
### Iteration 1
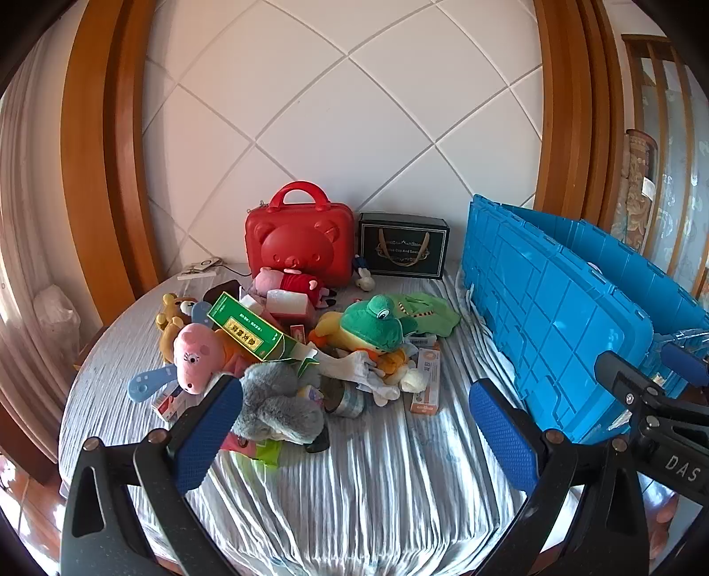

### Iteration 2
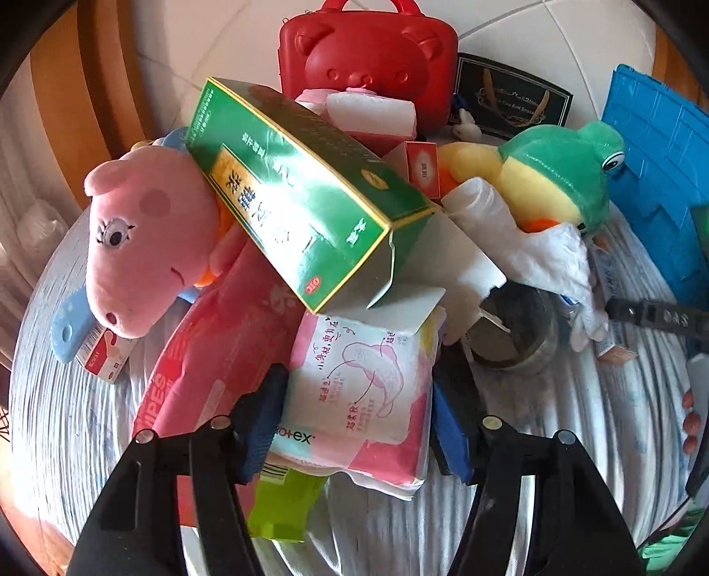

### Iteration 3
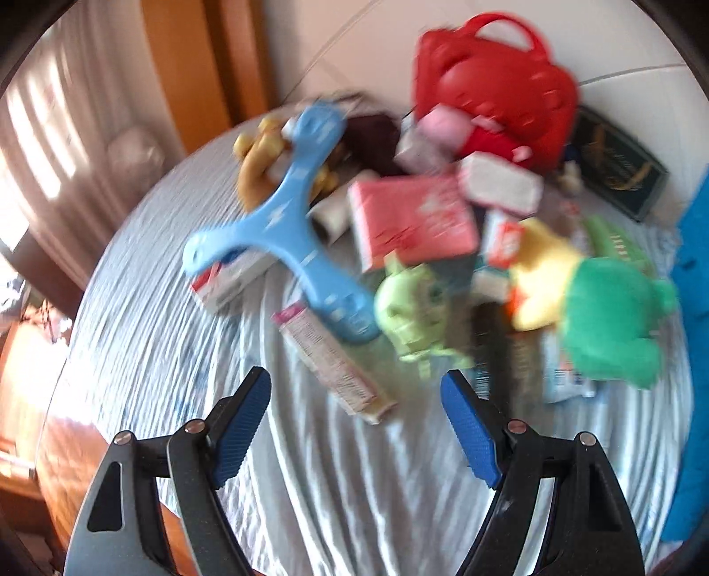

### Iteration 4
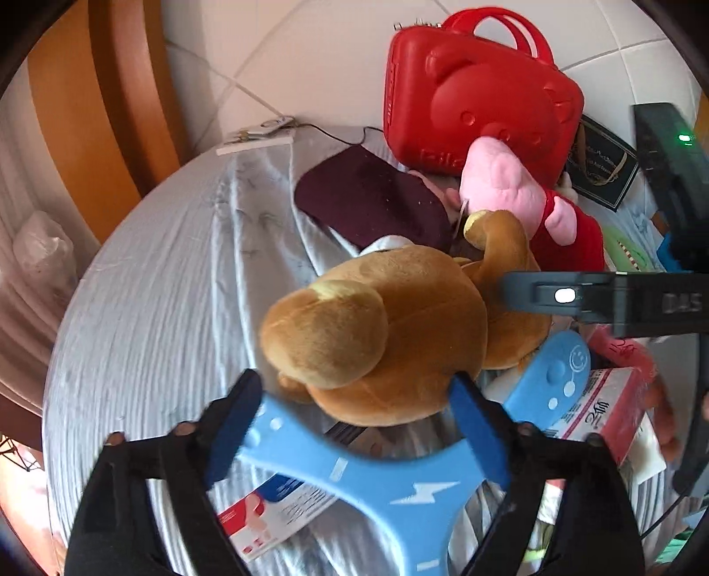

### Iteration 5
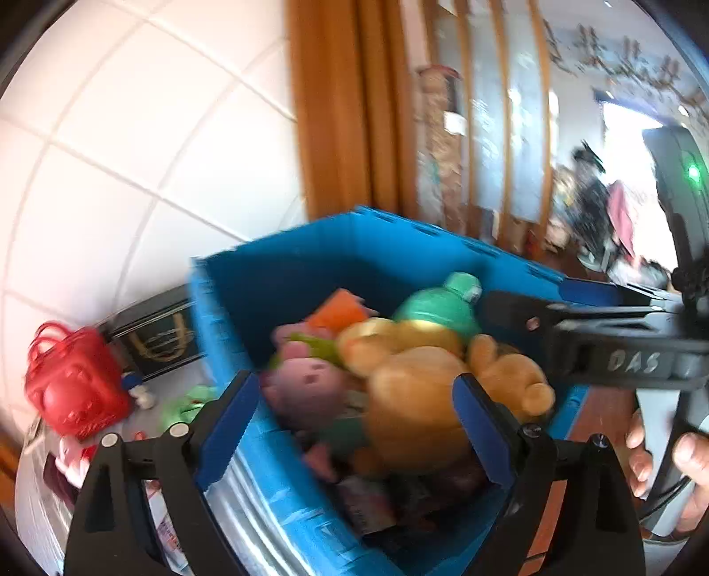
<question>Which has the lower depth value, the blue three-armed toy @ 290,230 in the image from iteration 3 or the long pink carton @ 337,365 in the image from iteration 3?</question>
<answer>long pink carton</answer>
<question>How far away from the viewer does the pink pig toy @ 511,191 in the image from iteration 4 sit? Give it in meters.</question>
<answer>0.212</answer>
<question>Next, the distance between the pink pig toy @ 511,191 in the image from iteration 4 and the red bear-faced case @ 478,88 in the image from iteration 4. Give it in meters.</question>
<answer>0.168</answer>
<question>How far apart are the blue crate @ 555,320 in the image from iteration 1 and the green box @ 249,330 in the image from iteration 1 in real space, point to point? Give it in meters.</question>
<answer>0.439</answer>
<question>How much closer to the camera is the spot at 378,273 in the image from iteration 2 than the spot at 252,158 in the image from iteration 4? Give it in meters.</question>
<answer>0.320</answer>
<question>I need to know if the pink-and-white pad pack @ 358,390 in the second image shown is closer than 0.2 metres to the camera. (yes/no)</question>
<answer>yes</answer>
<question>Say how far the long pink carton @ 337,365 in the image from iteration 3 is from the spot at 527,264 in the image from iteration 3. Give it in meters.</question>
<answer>0.194</answer>
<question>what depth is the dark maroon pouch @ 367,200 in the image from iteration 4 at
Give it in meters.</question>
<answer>0.257</answer>
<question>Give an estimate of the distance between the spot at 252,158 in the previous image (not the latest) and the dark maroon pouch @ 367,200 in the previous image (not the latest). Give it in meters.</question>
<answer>0.300</answer>
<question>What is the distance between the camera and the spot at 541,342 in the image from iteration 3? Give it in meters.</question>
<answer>0.226</answer>
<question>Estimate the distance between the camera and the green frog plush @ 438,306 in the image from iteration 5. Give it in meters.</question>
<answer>0.283</answer>
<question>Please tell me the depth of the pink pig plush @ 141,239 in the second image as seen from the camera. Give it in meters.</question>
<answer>0.100</answer>
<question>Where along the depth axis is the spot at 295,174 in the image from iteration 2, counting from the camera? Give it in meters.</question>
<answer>0.095</answer>
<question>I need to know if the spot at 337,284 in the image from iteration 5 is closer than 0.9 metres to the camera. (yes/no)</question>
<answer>yes</answer>
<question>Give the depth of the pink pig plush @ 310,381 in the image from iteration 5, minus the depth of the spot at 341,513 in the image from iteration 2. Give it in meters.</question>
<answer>0.105</answer>
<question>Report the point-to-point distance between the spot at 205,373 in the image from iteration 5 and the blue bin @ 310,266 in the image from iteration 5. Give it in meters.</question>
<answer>0.380</answer>
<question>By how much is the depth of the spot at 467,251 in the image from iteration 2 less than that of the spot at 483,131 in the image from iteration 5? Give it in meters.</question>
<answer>0.963</answer>
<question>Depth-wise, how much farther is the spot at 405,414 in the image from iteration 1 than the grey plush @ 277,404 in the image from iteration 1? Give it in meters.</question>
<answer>0.101</answer>
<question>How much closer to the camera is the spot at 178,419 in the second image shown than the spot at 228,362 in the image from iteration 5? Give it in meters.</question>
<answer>0.124</answer>
